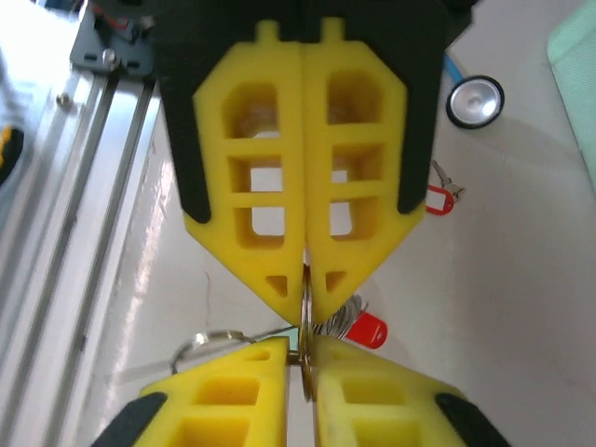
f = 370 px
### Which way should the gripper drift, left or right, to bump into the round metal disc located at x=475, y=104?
Right

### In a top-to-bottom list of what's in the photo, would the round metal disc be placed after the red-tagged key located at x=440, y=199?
No

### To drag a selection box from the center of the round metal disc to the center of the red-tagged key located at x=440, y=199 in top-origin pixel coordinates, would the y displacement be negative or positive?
Positive

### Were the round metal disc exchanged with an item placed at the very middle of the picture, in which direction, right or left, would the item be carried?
Right

